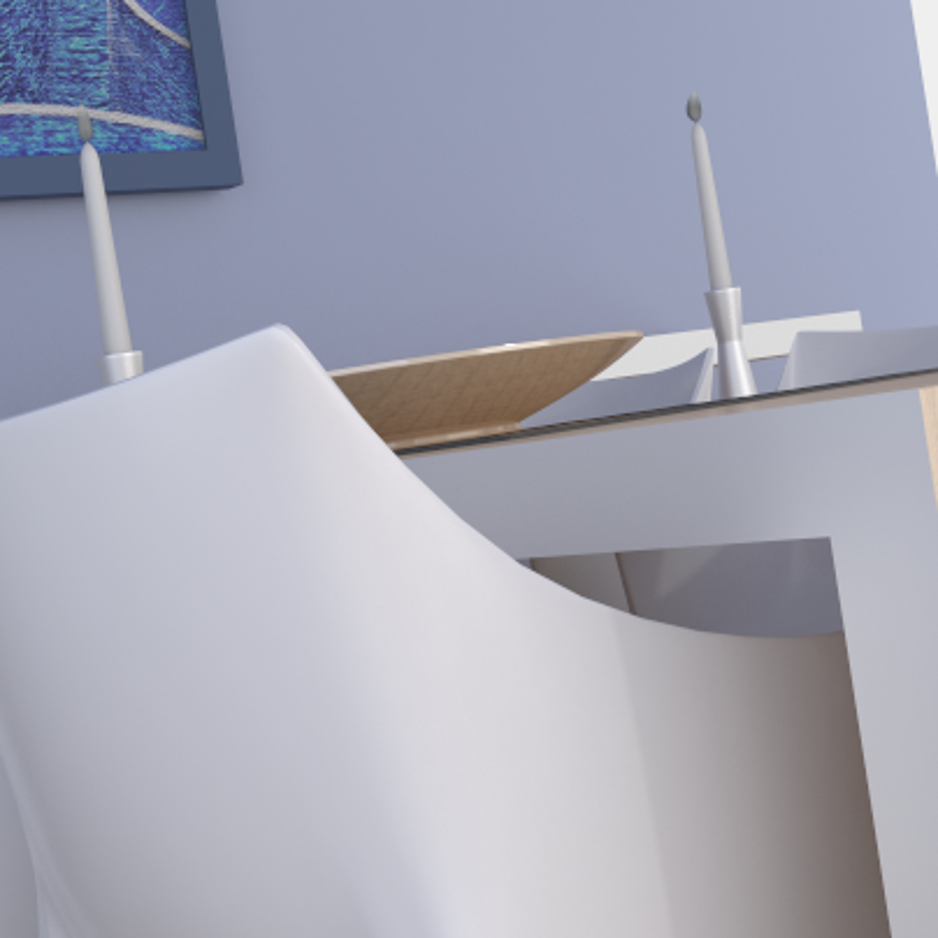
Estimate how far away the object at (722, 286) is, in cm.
228.7
